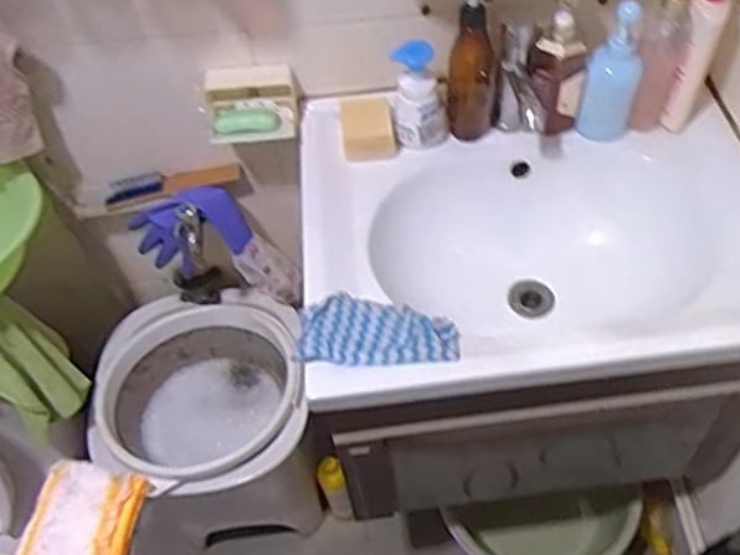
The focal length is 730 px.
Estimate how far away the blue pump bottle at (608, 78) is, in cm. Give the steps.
Endpoints: (629, 0), (599, 142)
True size ≈ 20.3 cm
Apparent size = √((629 − 599)² + (142 − 0)²) = 145 px
Depth = focal length × true size / apparent size = 730 × 20.3 / 145 = 102.2 cm
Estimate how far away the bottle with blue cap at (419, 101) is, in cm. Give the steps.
Endpoints: (410, 39), (424, 149)
True size ≈ 15.1 cm
Apparent size = √((424 − 410)² + (149 − 39)²) = 111 px
Depth = focal length × true size / apparent size = 730 × 15.1 / 111 = 99.3 cm
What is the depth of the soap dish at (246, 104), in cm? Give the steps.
Endpoints: (203, 96), (301, 96)
True size ≈ 13.9 cm
Apparent size = 301 − 203 = 98 px
Depth = focal length × true size / apparent size = 730 × 13.9 / 98 = 103.5 cm
